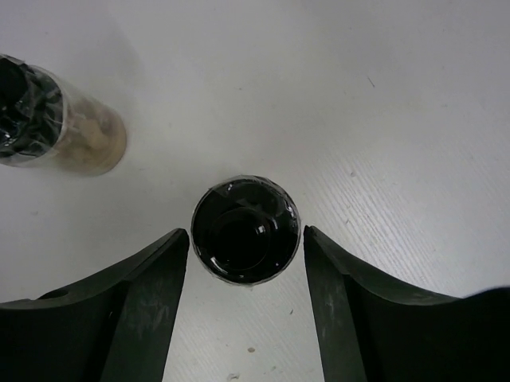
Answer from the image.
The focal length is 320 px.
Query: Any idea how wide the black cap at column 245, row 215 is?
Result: about 5.6 centimetres
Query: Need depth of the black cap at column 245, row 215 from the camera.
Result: about 13.0 centimetres
